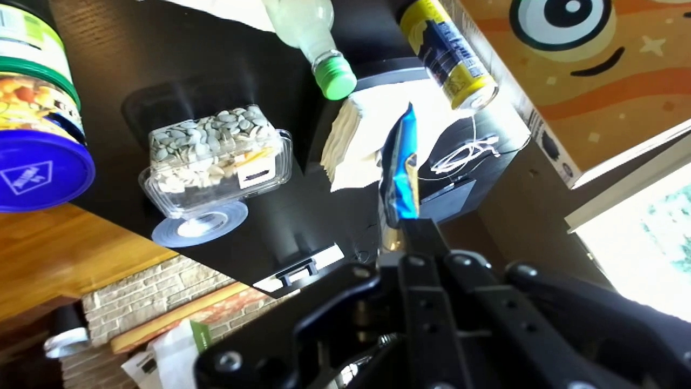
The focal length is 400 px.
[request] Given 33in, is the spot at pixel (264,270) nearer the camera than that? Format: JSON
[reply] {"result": false}
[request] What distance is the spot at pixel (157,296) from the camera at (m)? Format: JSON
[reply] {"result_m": 2.47}
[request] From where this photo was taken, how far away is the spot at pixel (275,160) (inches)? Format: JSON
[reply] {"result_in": 22}
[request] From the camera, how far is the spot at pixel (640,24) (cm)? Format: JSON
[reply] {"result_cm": 30}
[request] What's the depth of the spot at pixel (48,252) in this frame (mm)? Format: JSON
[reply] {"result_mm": 2049}
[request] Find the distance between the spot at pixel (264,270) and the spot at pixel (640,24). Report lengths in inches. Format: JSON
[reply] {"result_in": 41}
